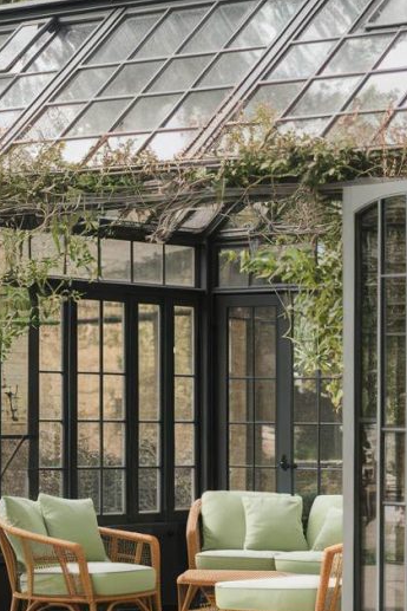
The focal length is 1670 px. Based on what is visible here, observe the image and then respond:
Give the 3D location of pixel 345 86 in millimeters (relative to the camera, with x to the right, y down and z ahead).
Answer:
(704, -1086, 8410)

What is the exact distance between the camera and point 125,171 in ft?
27.4

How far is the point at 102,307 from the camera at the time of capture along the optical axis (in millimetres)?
11245

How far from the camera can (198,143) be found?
858 centimetres

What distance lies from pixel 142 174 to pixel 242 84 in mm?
979

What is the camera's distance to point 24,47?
10.4 metres

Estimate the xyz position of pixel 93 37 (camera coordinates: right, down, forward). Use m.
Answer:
(-0.66, -1.62, 10.13)

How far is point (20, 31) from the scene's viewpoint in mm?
10564

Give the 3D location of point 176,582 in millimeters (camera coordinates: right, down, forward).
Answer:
(-176, 1812, 10868)

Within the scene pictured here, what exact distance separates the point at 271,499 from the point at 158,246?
2.06 metres

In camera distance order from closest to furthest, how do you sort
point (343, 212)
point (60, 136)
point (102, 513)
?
1. point (343, 212)
2. point (60, 136)
3. point (102, 513)

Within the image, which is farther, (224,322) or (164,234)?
(224,322)

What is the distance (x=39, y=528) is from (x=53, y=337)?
157cm

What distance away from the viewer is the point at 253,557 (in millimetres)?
10462

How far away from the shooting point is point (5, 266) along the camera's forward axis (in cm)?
940

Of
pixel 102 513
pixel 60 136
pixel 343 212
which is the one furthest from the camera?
pixel 102 513

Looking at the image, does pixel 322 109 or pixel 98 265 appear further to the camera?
pixel 98 265

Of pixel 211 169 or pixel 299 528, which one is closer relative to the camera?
pixel 211 169

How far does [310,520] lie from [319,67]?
3.41 metres

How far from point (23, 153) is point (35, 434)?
2.52 m

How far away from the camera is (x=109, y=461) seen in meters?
11.2

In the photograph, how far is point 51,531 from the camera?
9.94 metres

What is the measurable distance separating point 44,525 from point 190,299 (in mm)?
2502
